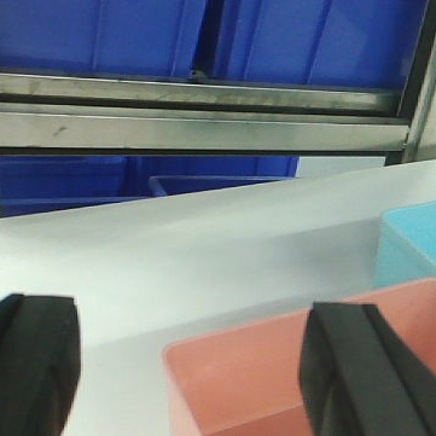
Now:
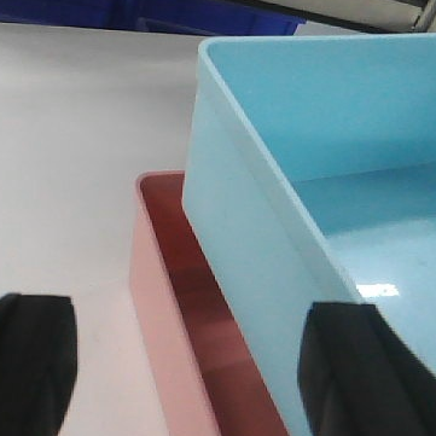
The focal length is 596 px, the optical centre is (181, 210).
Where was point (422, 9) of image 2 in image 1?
[408, 126]
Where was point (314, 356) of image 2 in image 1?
on the gripper
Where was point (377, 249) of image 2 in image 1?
hidden
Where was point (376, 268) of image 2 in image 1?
hidden
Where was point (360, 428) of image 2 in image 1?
on the gripper
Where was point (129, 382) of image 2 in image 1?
out of view
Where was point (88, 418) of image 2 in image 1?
out of view
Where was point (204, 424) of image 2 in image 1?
out of view
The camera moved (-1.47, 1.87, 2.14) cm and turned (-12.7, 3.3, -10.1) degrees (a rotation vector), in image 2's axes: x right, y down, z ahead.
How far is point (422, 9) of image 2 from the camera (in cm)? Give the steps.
Same point in image 1: (408, 126)
Lens distortion: small
Corrected for the turn = (408, 126) rotated by (12.7, -3.3, 10.1) degrees = (403, 29)
Parallax in y = 29 − 9 = 20 px
Pixels from centre = 29 − 210 = -181 px
Depth = (focal length × move down − pixels from centre × move ahead) ÷ parallax = (596 × 1.87 − (-181) × 2.14) ÷ 20 = (1114.52 − (-387.34)) ÷ 20 = 1501.86 ÷ 20 = 75.1 cm
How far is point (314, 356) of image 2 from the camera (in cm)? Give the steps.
Same point in image 1: it moves with the camera, so can't triangulate
Depth ≈ 10.3 cm
